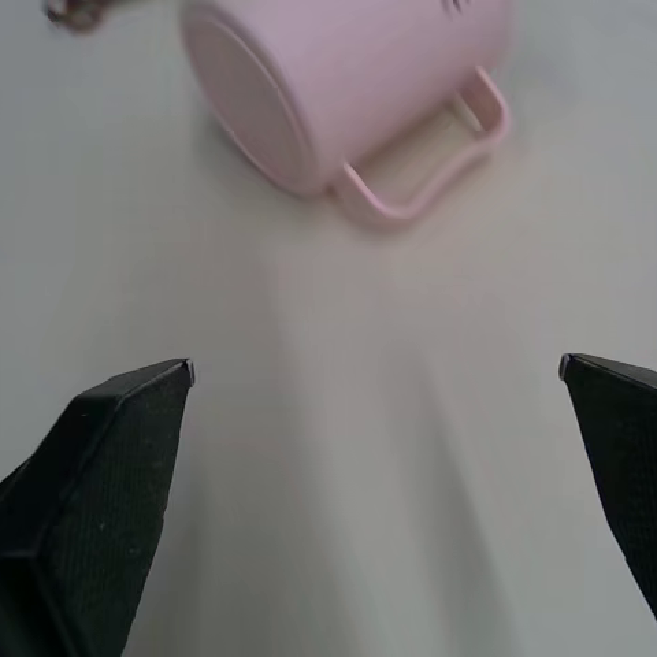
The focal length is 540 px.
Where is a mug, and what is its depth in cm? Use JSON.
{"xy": [312, 82], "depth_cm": 17.1}
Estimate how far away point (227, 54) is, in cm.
17.5
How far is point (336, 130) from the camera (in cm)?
17.8
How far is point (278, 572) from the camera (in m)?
0.157
